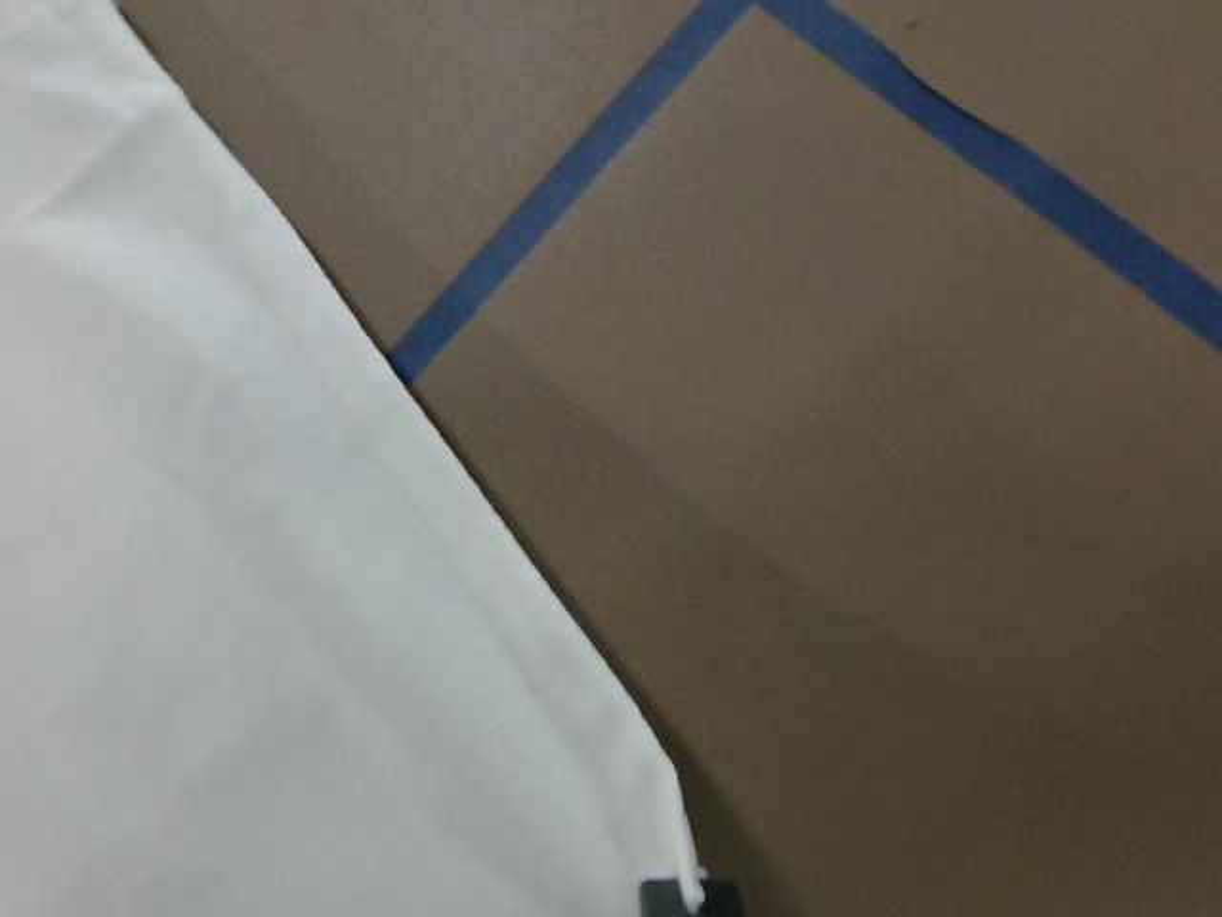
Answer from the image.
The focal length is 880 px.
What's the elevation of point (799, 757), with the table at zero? 0.0 in.
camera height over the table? 7.8 in.
